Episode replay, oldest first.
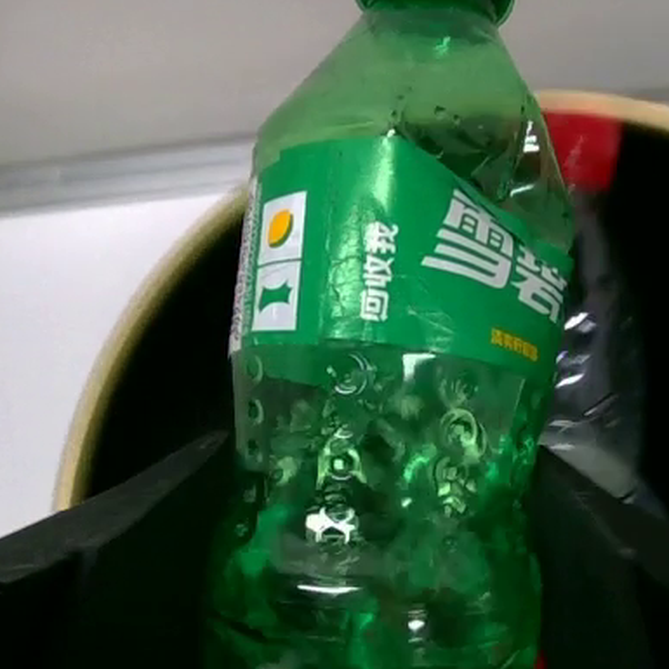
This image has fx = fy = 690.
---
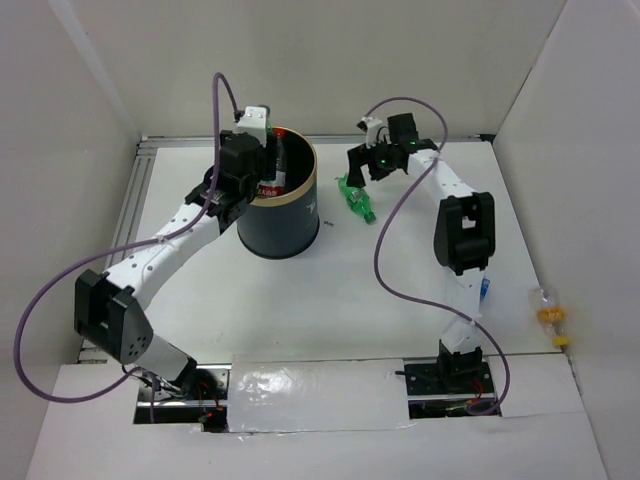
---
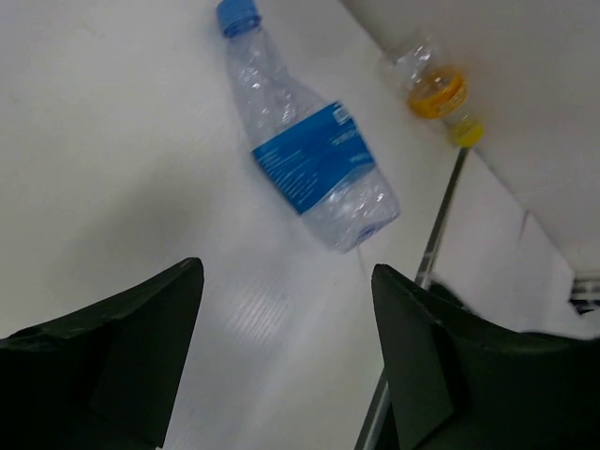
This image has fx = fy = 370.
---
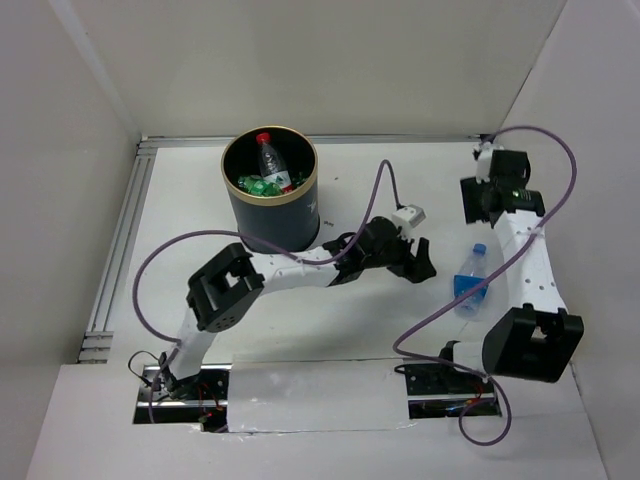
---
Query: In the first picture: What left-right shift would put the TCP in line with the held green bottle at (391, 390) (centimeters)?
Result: About 0.4 cm to the right, I think.
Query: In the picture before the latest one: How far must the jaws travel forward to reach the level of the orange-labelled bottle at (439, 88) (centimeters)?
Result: Around 27.7 cm to go.
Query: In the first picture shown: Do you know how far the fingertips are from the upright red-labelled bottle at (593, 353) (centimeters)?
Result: I estimate 7.1 cm.
